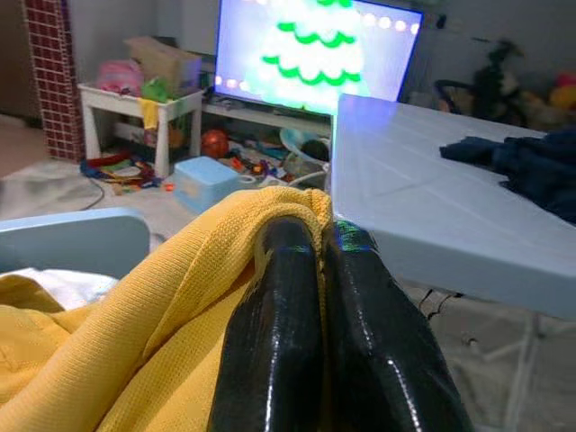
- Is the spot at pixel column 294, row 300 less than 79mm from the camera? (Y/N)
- Y.
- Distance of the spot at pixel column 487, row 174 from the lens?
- Somewhere near 465mm.
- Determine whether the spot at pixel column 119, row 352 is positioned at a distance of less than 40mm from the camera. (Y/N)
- N.
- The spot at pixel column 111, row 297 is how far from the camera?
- Close to 93mm.
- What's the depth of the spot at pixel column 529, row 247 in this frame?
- It's about 300mm away.
